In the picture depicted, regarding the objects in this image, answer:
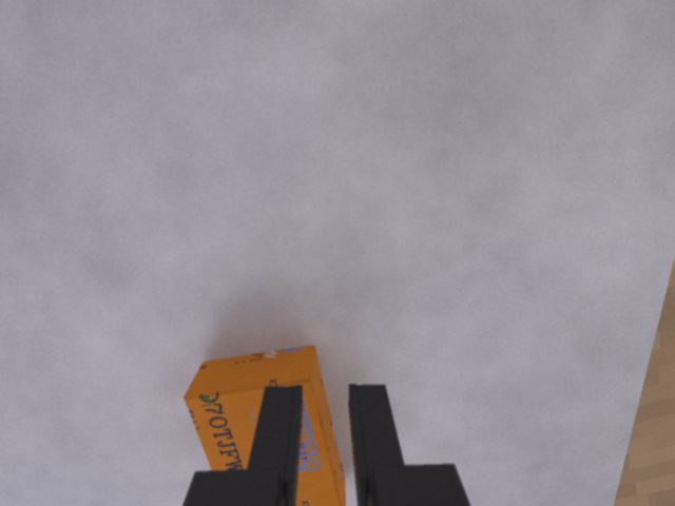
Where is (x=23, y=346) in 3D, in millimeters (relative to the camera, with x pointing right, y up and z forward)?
(-122, -36, 146)

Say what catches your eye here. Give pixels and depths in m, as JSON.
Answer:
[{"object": "box", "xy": [236, 407], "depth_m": 0.129}]

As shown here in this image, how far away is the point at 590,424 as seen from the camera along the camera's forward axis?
16.0 centimetres

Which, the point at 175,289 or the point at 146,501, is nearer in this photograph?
the point at 175,289

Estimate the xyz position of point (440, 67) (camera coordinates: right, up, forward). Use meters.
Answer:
(0.031, 0.056, 0.114)

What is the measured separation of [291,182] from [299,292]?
0.132 feet

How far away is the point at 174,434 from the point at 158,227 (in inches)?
3.63

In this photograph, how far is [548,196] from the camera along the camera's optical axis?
0.13 m

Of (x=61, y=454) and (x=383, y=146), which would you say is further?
(x=61, y=454)

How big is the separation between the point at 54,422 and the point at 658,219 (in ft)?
0.81

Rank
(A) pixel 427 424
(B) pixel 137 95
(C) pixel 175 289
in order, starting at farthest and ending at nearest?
(A) pixel 427 424 > (C) pixel 175 289 > (B) pixel 137 95

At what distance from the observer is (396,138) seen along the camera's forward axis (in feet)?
0.40

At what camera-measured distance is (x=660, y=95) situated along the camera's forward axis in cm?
11.7

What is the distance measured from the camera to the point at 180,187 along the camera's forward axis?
126 millimetres

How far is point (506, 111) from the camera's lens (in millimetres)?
118

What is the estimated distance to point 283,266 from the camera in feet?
0.44

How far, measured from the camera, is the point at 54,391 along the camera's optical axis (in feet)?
0.50

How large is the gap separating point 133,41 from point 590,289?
0.17 metres
